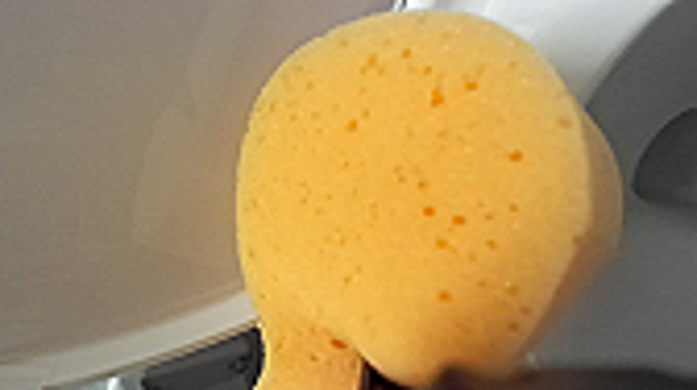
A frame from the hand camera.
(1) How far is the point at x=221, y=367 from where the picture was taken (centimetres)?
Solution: about 79 cm
